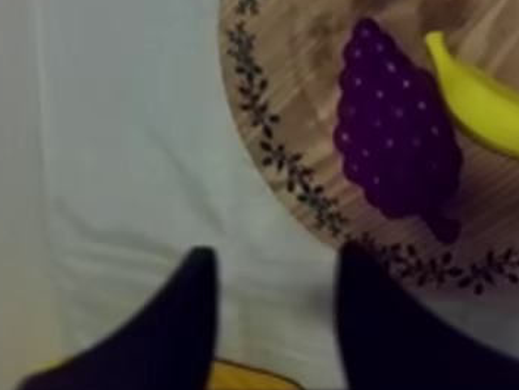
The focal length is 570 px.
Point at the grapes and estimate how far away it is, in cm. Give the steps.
Pixel: (399, 139)
Edge pixels: (358, 22), (420, 219)
Size in pixels = √((420 - 358)² + (219 - 22)²) = 207 px
True size ≈ 12.1 cm
Distance from the camera = focal length · true size / size in pixels = 570 · 12.1 / 207 = 33.3 cm
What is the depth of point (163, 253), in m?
0.467
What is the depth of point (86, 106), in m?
0.484
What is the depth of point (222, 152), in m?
0.423
